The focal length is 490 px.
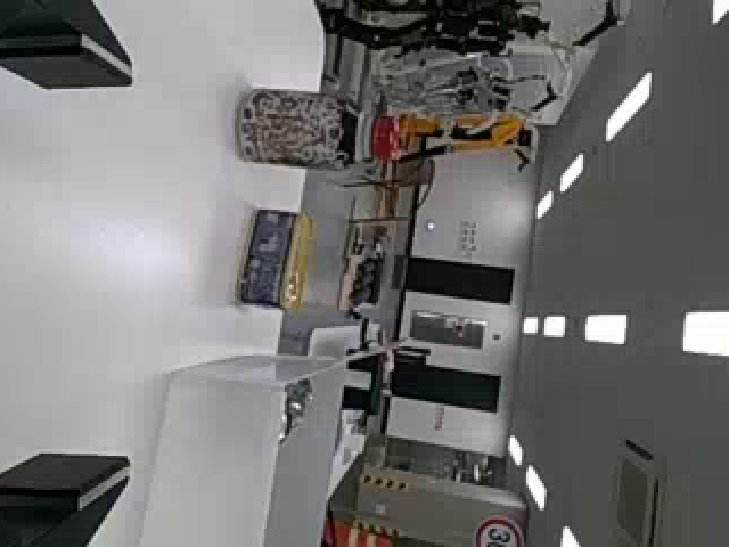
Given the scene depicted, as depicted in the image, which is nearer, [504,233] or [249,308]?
[249,308]

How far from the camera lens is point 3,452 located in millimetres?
229

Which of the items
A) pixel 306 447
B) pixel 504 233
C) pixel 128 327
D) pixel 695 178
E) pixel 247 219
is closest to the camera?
pixel 128 327

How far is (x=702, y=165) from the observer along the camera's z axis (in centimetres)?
359.2

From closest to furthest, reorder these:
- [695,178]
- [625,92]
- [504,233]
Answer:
[695,178]
[625,92]
[504,233]

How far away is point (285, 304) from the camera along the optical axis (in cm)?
46.8

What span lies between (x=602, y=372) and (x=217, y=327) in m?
5.46

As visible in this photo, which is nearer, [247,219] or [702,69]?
[247,219]

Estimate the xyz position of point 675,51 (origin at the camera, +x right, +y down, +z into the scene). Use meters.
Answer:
(2.870, -2.056, 4.459)

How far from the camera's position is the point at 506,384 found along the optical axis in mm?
10016

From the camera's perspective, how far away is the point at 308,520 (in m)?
0.61

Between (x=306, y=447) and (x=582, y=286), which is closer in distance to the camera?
(x=306, y=447)

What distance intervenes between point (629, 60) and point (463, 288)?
555.2 centimetres

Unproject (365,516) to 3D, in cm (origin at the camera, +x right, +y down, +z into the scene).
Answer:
(1.8, 395.7, 801.4)

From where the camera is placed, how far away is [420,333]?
1055.2 centimetres

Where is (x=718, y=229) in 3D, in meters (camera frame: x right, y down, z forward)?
(2.375, -0.299, 3.242)

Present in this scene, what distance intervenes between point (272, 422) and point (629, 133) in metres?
6.07

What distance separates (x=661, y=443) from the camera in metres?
3.58

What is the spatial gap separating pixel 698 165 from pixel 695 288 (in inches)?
38.30

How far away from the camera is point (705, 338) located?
10.358 feet

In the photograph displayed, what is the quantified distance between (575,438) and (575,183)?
3824 millimetres

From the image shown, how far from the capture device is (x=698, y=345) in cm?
322.9

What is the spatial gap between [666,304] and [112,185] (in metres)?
4.41
